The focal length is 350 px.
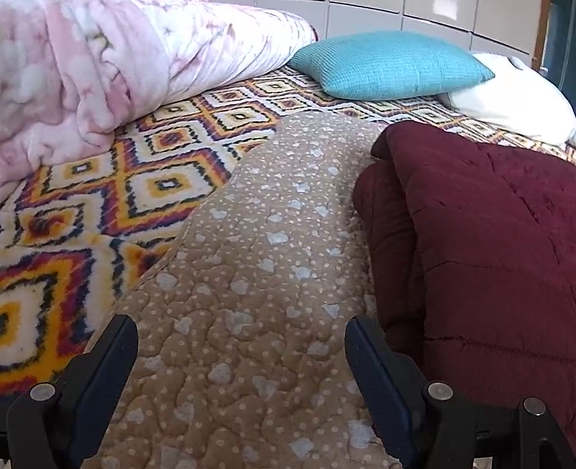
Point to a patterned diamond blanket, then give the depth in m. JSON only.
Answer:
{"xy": [16, 292], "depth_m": 0.203}

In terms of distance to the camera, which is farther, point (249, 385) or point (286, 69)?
point (286, 69)

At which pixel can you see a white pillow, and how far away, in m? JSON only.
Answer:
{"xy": [520, 97], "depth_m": 0.674}

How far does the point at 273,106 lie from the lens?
0.61m

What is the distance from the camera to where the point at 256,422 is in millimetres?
161

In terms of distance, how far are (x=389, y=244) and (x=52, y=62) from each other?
0.42 meters

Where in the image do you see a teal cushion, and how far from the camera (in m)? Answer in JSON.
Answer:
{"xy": [389, 65], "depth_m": 0.650}

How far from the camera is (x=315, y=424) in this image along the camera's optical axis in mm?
164

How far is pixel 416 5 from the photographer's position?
5.099 ft

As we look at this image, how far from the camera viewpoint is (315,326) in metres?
0.22

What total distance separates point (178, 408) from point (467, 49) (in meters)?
2.17

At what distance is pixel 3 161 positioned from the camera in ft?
1.00

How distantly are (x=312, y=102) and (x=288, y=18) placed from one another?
40.8 cm

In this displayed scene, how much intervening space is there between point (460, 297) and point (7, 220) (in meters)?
0.37

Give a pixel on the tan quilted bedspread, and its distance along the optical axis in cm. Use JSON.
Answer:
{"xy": [245, 303], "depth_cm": 22.4}

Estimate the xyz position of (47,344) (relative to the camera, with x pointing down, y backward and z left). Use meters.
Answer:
(0.072, -0.177, 0.149)

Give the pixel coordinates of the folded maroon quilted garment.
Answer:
(549,280)

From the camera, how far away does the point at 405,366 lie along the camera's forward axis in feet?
0.28

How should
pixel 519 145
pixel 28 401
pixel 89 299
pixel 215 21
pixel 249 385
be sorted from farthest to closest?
pixel 519 145 → pixel 215 21 → pixel 89 299 → pixel 249 385 → pixel 28 401

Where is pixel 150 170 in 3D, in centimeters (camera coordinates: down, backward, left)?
(-7.3, -37.7, 15.6)

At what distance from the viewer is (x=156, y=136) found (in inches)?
18.24

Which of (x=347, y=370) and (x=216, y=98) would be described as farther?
(x=216, y=98)
